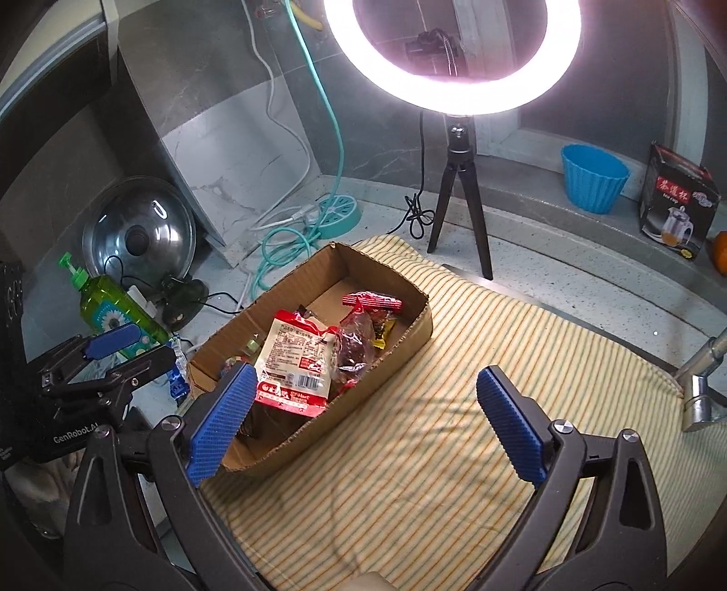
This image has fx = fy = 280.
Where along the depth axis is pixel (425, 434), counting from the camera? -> Around 23.1 cm
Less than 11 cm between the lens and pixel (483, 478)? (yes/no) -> No
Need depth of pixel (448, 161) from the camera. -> Around 30.5 cm
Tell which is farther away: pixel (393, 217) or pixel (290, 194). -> Pixel (290, 194)
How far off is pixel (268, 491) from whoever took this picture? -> Around 22.2 cm
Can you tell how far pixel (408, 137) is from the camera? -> Around 41.7 cm
